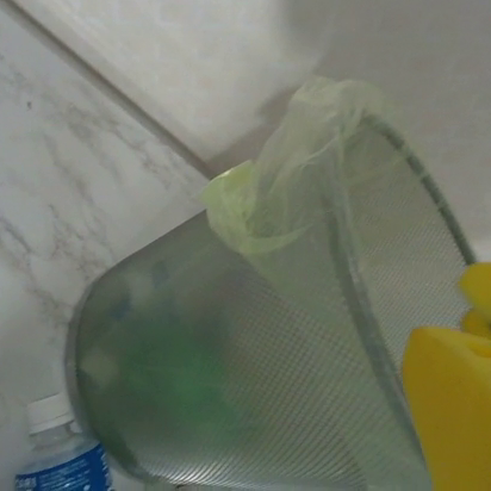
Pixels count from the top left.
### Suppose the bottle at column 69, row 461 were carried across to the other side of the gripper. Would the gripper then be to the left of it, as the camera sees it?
yes

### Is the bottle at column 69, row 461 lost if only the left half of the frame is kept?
no

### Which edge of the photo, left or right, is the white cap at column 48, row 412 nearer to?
left

